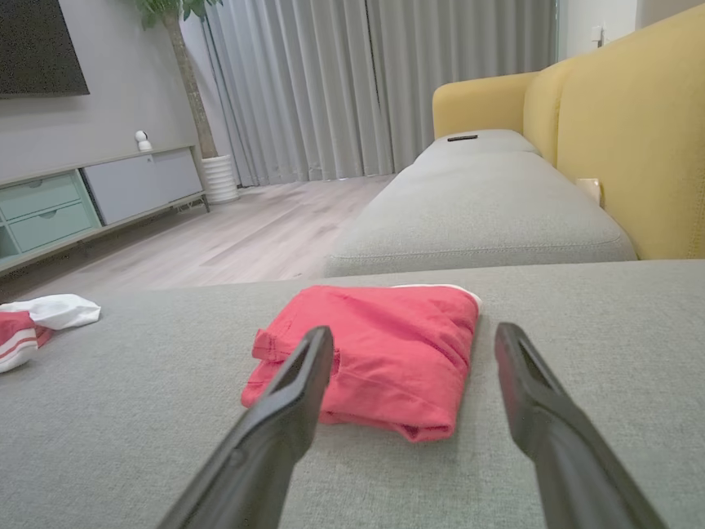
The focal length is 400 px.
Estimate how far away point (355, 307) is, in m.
0.30
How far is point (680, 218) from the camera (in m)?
0.59
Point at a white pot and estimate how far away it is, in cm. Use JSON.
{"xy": [221, 185], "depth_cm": 336.1}
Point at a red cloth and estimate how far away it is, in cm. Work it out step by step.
Pixel: (402, 326)
Endpoints: (267, 329), (467, 371)
Apparent size = √((467 - 267)² + (371 - 329)²) = 204 px
Actual size ≈ 14.7 cm
Depth = focal length × actual size / apparent size = 400 × 14.7 / 204 = 28.8 cm
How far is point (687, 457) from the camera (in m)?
0.21
